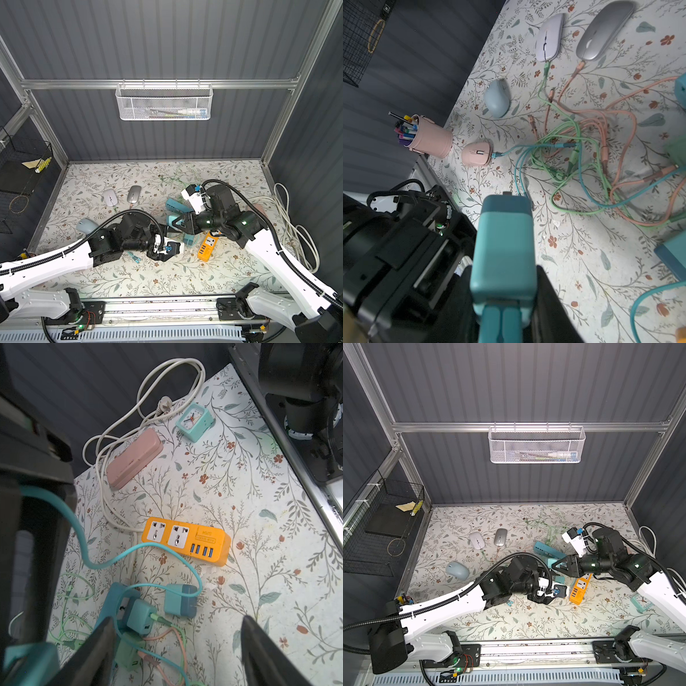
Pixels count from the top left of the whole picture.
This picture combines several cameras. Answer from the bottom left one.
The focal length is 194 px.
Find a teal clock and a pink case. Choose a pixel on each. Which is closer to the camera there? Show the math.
Teal clock: pixel (194, 420), depth ≈ 40.9 cm
Pink case: pixel (134, 458), depth ≈ 47.0 cm
Comparison: 40.9 < 47.0
Closer to the camera: teal clock
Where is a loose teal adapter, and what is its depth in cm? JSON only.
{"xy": [180, 601], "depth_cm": 28.4}
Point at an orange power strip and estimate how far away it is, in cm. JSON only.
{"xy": [184, 537], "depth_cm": 31.5}
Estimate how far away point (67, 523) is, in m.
0.088
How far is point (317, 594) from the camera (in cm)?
22.8
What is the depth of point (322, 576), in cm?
23.1
